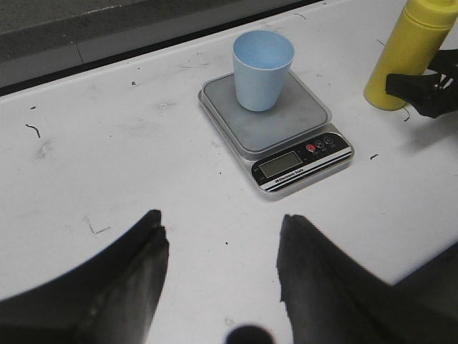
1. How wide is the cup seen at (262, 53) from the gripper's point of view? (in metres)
roughly 0.065 metres
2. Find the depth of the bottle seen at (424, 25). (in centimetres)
roughly 42.5 centimetres
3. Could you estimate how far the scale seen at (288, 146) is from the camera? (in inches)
roughly 18.2 inches
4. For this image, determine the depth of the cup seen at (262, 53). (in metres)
roughly 0.458 metres
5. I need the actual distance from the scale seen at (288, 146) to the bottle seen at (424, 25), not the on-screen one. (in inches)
roughly 8.5 inches
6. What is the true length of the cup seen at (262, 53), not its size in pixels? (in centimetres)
roughly 10.0 centimetres
